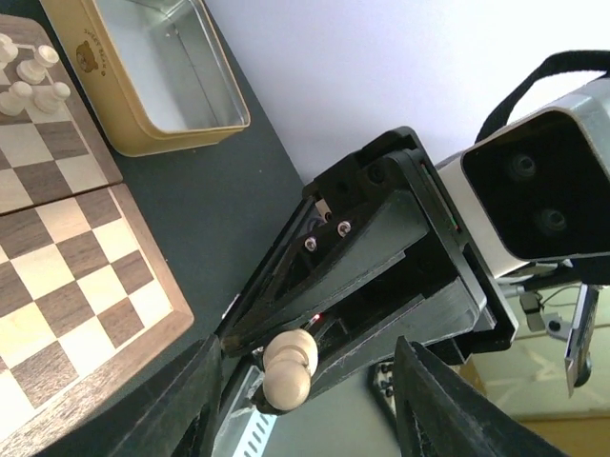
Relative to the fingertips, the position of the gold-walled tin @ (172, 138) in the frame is higher.
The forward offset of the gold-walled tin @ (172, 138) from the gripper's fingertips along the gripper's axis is 0.30 metres.
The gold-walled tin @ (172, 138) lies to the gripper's left.
